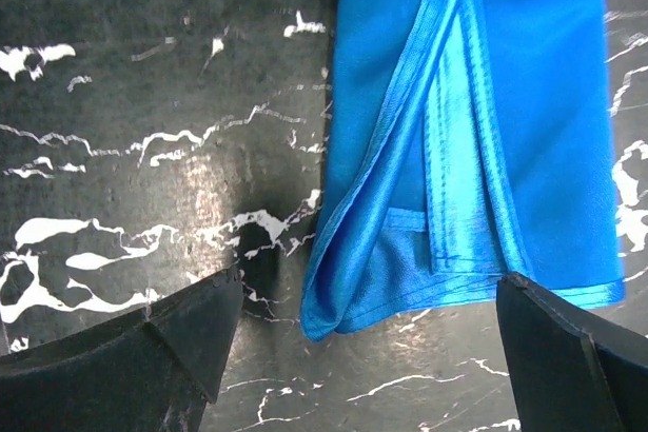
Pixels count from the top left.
How far forward is the cloth at (471, 187), measured from the fingertips along where the gripper points in inches? Round it.
Answer:
about 2 inches
Where's the cloth at (471, 187) relative to the claw, left or right?
Answer:
right
